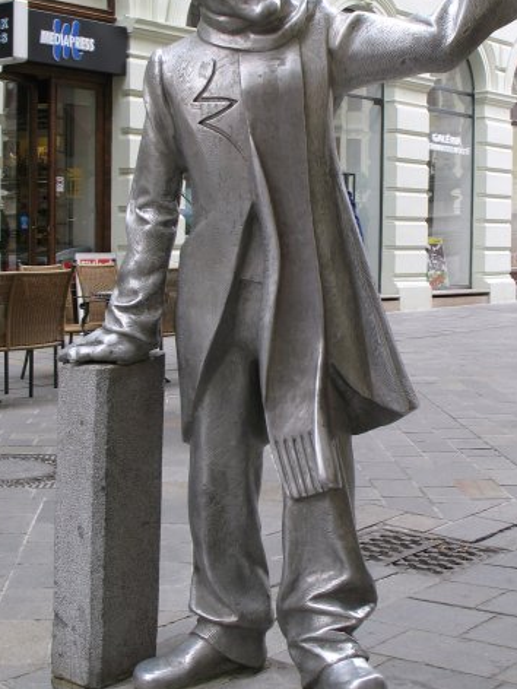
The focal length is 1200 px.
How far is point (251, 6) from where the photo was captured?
270cm

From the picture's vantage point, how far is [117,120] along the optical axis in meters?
13.1

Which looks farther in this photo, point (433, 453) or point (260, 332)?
point (433, 453)

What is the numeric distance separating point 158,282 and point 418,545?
240 centimetres

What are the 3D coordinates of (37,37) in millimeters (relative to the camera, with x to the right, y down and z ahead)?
(-2249, -3121, 12029)

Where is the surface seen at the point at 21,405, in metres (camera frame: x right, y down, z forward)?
(-1.66, 0.42, 8.45)

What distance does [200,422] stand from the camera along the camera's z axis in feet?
9.47

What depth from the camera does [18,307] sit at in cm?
822

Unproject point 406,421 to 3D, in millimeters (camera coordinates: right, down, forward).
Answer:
(975, 502, 7886)

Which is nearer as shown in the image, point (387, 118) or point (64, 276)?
point (64, 276)

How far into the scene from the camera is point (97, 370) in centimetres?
282

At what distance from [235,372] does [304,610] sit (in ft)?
1.87

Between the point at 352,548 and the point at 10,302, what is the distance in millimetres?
5725

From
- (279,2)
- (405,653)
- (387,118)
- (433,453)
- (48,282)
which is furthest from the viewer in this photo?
(387,118)

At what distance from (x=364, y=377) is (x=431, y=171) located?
15.9m

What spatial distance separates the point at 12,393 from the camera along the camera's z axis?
8.99m

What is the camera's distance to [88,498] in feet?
9.35

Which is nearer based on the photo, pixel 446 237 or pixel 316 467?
pixel 316 467

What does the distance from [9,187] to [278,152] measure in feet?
34.1

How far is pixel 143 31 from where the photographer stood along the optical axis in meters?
13.0

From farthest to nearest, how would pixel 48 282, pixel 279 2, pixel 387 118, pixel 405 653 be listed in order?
pixel 387 118, pixel 48 282, pixel 405 653, pixel 279 2

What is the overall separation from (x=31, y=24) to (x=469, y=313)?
7920 millimetres

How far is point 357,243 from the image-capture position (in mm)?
2849
